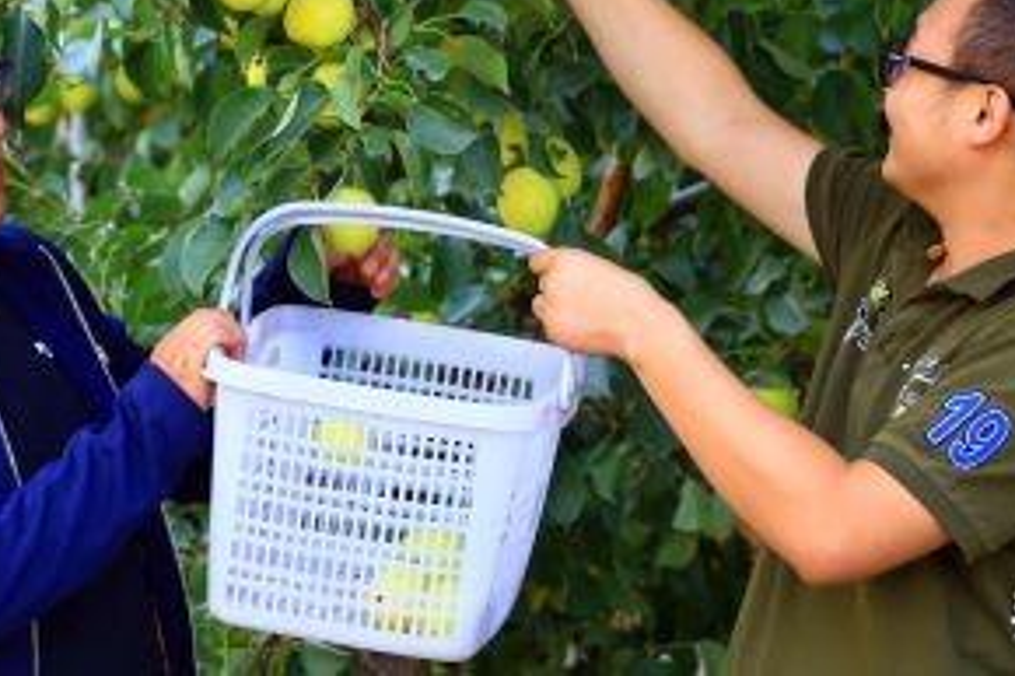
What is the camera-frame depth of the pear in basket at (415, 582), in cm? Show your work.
Edge pixels: (428, 528), (428, 637)
Real span parallel to the image plane ~ 8.0 cm
Span in the image = 637 - 528 = 109 px
Focal length ~ 2960 px
Depth = focal length * real span / span in the image = 2960 * 8.0 / 109 = 217.2 cm
